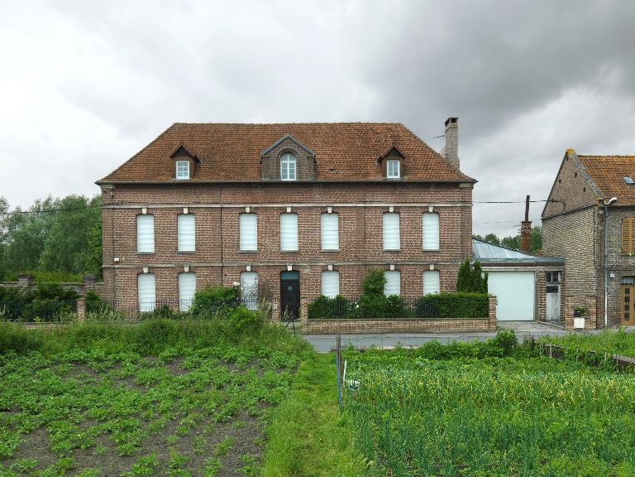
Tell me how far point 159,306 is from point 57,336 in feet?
30.5

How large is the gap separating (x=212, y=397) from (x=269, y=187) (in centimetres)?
1679

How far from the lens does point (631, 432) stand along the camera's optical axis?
22.7 ft

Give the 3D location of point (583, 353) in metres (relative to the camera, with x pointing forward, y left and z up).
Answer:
(12.52, -6.78, -2.92)

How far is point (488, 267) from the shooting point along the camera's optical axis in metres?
26.7

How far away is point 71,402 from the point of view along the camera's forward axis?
9.62 metres

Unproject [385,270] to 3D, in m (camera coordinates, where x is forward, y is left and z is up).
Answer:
(25.78, -3.58, -1.67)

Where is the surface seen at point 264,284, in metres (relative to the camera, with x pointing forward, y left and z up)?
(25.52, 2.77, -2.38)

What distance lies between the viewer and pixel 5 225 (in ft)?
221

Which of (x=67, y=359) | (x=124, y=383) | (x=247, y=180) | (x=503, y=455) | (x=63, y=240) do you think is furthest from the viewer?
(x=63, y=240)

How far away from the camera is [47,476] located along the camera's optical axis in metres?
6.54

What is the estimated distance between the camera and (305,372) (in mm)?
12242

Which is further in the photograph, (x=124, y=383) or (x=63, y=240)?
(x=63, y=240)

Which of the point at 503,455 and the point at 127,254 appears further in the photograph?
the point at 127,254

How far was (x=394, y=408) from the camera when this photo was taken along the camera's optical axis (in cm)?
859

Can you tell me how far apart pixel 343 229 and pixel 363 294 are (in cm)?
361

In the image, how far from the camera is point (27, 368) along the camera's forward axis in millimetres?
12438

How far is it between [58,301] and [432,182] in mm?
18827

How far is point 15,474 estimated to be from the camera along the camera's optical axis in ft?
21.7

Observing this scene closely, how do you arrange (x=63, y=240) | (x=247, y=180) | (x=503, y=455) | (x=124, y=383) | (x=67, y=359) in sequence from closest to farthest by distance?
1. (x=503, y=455)
2. (x=124, y=383)
3. (x=67, y=359)
4. (x=247, y=180)
5. (x=63, y=240)

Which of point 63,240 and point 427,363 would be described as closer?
point 427,363

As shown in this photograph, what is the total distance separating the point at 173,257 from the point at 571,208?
22.5 m

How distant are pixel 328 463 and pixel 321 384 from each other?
4.63 metres
